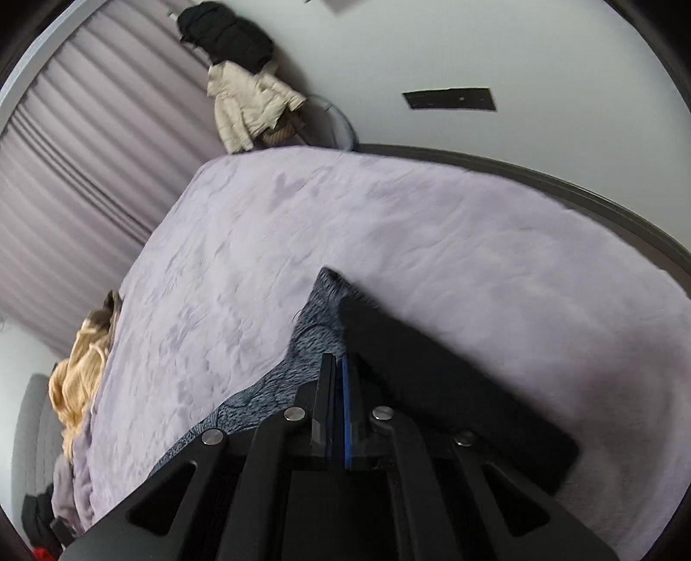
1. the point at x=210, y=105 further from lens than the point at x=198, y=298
Yes
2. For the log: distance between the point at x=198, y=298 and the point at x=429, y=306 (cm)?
About 26.2 cm
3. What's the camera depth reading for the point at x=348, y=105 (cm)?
About 117.2 cm
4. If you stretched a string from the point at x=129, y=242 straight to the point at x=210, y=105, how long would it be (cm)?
About 106.2 cm
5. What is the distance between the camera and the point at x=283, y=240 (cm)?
About 23.8 cm
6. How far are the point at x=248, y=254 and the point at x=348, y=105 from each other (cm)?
About 134.8 cm
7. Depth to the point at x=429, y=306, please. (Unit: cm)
About 12.7 cm
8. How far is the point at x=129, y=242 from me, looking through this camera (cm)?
About 135.0 cm
